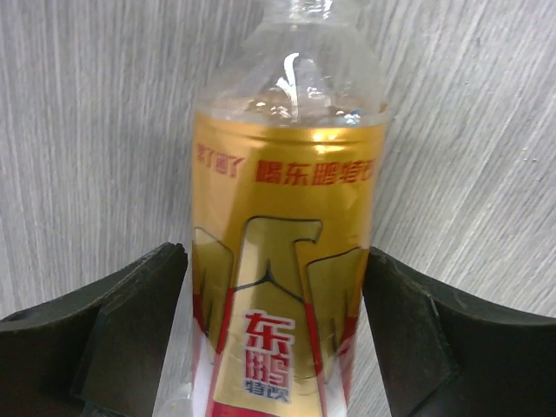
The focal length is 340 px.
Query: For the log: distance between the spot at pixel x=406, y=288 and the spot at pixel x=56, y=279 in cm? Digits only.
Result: 20.8
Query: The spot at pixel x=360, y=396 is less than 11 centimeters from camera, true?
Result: no
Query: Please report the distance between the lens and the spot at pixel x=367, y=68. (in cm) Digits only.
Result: 12.5
